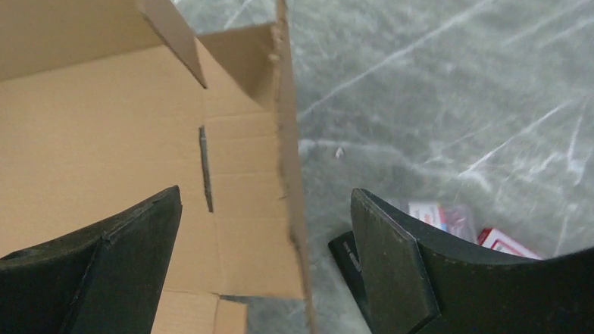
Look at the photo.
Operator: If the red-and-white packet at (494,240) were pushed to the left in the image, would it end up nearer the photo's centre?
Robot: Yes.
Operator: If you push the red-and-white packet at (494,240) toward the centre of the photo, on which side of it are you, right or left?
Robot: Right.
